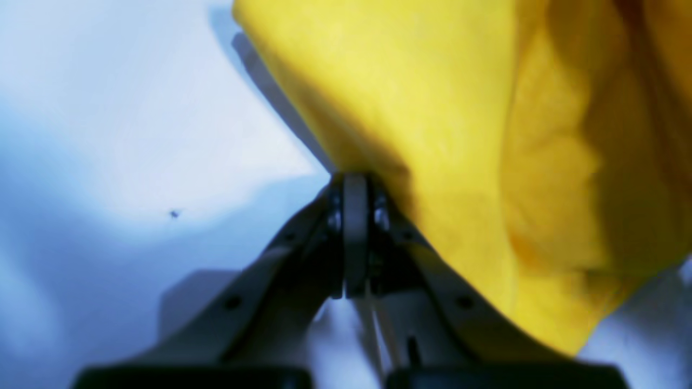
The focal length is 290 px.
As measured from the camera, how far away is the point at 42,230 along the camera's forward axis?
0.310 ft

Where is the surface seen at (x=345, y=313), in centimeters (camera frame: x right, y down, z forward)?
(-0.2, 4.4, 11.2)

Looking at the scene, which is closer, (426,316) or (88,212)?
(426,316)

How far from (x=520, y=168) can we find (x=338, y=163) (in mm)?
80

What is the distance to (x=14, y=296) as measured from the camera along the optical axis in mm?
92

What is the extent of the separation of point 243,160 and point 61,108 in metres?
0.061

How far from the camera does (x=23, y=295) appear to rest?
0.305 ft

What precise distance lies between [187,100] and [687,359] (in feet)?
0.925

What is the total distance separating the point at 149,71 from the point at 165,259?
66mm

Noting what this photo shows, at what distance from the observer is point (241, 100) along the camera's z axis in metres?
0.107

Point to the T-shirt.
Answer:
(432, 107)

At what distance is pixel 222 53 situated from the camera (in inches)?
4.17

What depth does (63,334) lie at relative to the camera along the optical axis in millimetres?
95

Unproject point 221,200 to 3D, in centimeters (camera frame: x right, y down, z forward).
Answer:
(-4.6, 0.1, 10.5)

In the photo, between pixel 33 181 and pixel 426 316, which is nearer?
pixel 426 316

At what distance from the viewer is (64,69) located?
9.7 cm

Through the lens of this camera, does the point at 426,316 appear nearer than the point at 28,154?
Yes

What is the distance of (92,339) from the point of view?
9.6 cm
